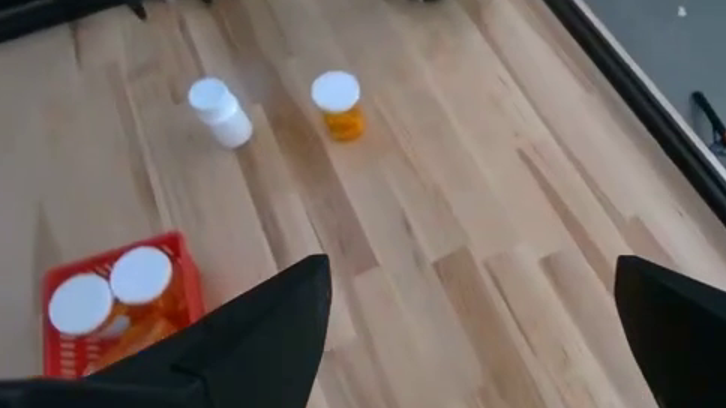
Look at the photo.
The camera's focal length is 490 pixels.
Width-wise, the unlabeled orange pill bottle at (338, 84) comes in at 3.5 centimeters.
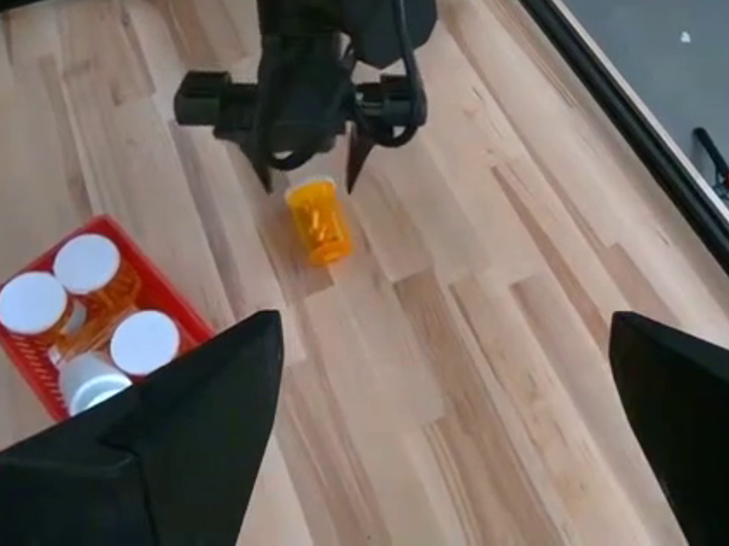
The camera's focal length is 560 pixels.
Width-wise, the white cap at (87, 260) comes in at 4.3 centimeters.
